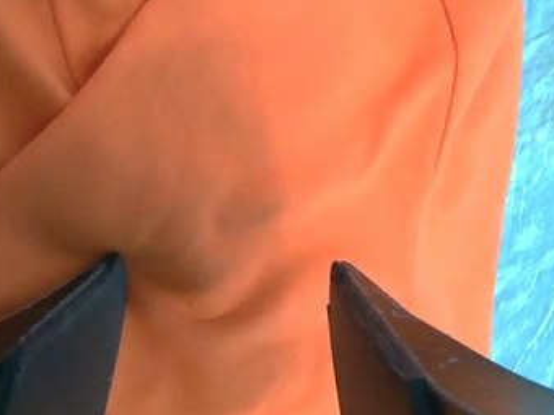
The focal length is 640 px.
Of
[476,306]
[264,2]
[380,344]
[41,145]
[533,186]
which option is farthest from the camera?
[533,186]

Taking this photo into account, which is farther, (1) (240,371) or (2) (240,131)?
(1) (240,371)

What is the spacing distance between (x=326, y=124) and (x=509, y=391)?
0.351 feet

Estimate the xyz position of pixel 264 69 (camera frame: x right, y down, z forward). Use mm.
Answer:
(-3, -34, 154)

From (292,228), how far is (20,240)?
0.075m

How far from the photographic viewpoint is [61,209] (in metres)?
0.128

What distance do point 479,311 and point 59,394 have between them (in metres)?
0.196

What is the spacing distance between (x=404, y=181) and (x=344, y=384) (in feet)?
0.292

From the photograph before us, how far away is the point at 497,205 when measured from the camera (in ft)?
0.803

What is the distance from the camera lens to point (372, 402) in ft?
0.327

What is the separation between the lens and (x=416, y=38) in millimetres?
188

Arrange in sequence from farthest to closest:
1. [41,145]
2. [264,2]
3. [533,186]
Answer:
[533,186] > [264,2] > [41,145]

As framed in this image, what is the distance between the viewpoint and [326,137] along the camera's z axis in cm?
17.5

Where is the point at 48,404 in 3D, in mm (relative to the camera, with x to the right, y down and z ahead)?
(-36, 31, 99)

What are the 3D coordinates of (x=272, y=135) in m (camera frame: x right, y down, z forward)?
(-0.001, -0.018, 0.161)

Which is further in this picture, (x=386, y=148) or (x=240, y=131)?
(x=386, y=148)

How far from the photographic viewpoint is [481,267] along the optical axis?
0.825 feet

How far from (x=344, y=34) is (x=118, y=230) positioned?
0.258ft

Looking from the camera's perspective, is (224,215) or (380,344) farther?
(224,215)

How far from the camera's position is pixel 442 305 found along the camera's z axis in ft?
0.787

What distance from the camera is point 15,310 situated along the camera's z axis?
0.420 ft

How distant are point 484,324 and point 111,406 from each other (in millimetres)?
168

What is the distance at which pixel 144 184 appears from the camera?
0.138m
